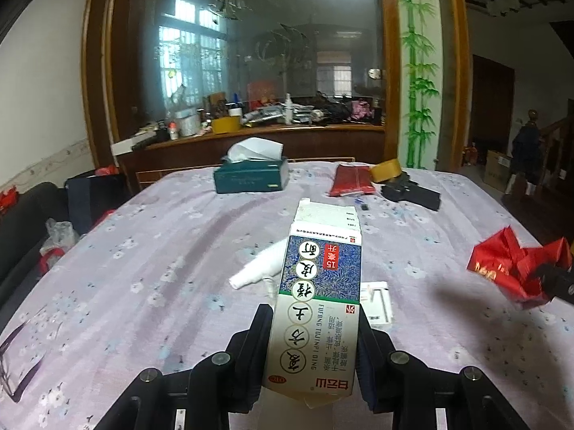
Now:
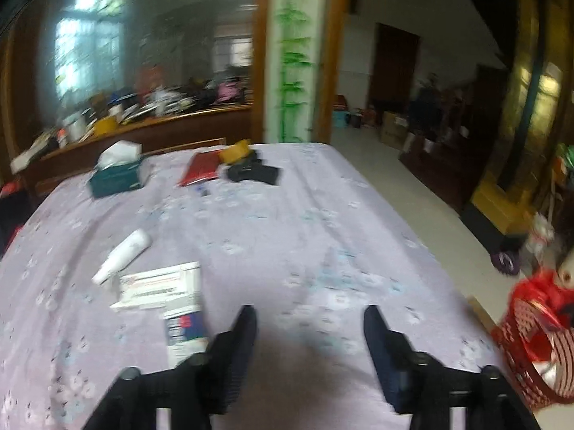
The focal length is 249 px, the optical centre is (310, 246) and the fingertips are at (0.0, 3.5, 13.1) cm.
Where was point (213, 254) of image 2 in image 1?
[399, 276]
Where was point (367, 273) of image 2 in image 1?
[544, 312]
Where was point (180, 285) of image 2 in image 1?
[370, 307]
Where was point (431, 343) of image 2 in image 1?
out of view
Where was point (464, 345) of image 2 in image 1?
out of view
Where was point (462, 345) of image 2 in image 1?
out of view
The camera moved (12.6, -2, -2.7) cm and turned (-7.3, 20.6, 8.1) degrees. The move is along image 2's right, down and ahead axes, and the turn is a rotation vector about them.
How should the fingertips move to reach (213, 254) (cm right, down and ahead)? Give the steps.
In image 1: (399, 276)
Lens distortion: too large to triangulate
Depth ≈ 30.5 cm
Right of the camera ≈ -12.6 cm
Down from the camera ≈ 1.1 cm
From the fingertips = (right, down, depth) − fingertips = (-12.6, 1.1, 30.5) − (0.0, 3.5, 13.1) = (-12.6, -2.4, 17.4) cm
Between the fingers? no
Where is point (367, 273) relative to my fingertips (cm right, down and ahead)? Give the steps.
In image 1: (544, 312)
Lens distortion: too large to triangulate
Depth ≈ 29.8 cm
Right of the camera = (x − centre x) × depth / focal length = (367 − 310) × 29.8 / 249 = 6.8 cm
Down from the camera = (y − centre y) × depth / focal length = (273 − 246) × 29.8 / 249 = 3.2 cm
From the fingertips = (right, down, depth) − fingertips = (6.8, 3.2, 29.8) − (0.0, 3.5, 13.1) = (6.8, -0.3, 16.7) cm
Between the fingers? no
